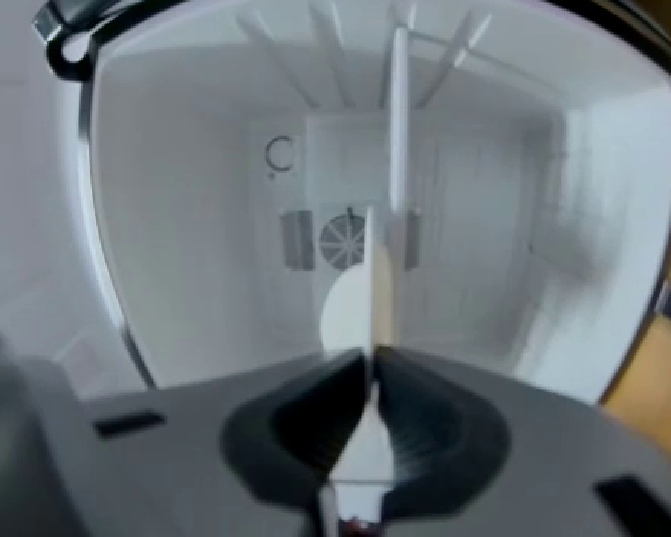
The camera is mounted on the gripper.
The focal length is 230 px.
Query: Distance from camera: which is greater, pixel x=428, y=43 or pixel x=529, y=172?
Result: That's pixel x=529, y=172.
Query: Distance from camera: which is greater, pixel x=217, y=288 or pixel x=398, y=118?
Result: That's pixel x=217, y=288.
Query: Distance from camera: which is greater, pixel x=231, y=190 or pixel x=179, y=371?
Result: That's pixel x=231, y=190.
